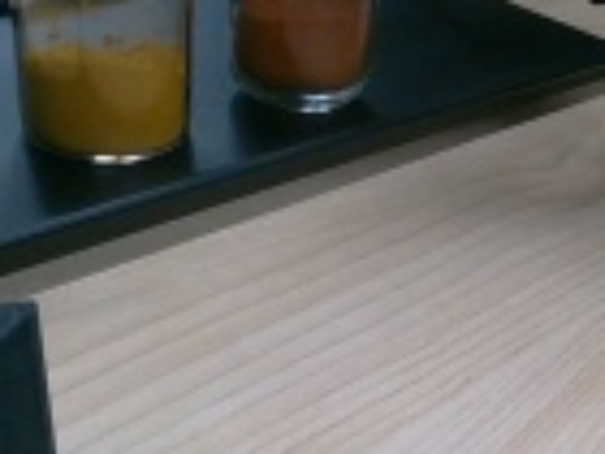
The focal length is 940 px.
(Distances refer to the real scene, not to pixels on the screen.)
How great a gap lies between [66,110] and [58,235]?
0.208 feet

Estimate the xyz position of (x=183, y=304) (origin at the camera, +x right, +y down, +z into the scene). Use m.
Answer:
(-0.040, 0.027, 0.330)

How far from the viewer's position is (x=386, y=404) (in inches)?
11.44

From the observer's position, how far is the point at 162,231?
37.3 centimetres

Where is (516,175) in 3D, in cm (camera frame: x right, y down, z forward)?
(10.2, -2.4, 44.1)

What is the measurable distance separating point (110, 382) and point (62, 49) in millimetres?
142

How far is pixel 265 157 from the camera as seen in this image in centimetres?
39.9

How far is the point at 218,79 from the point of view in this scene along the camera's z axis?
18.81 inches

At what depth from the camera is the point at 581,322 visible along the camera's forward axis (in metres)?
0.338

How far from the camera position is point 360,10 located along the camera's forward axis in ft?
1.432

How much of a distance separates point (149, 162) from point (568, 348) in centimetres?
18.5

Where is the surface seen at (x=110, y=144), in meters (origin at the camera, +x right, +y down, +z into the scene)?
(-0.076, -0.032, 0.390)

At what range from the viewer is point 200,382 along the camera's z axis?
29.4 cm

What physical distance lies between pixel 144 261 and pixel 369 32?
0.170 m

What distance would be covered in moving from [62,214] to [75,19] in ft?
0.239

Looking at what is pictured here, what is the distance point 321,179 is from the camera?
42.4cm

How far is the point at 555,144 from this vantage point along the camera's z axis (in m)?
0.477

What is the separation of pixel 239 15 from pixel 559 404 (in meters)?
0.243
